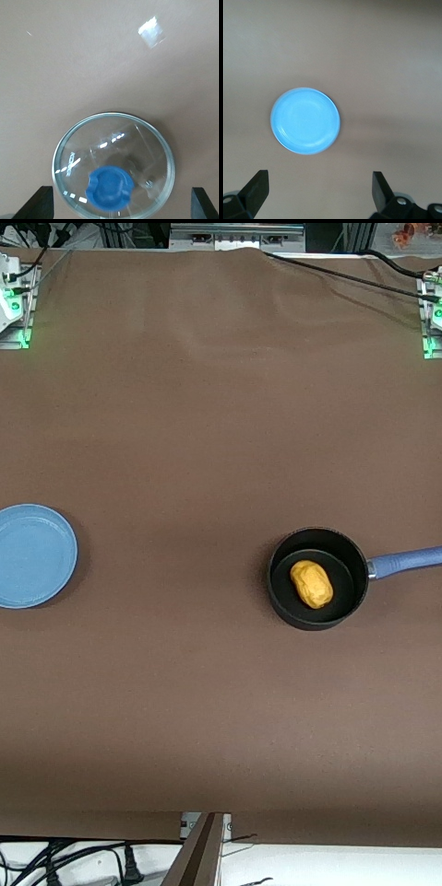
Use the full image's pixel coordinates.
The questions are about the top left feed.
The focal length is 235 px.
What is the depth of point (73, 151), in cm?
32.8
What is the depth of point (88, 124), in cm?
32.1
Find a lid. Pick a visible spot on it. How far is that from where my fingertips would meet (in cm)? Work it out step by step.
Where the fingertips would meet: pixel (123, 191), depth ≈ 16.4 cm
Lid: pixel (113, 176), depth ≈ 27.5 cm
Ahead = object depth - fingertip depth = 27.5 - 16.4 = 11.1 cm
Right of the fingertips ≈ -1.9 cm
Down from the fingertips ≈ 2.4 cm
Straight-line distance = √(ahead² + right² + down²) = √(11.1² + (-1.9)² + 2.4²) = 11.5 cm
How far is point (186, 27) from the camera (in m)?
0.299
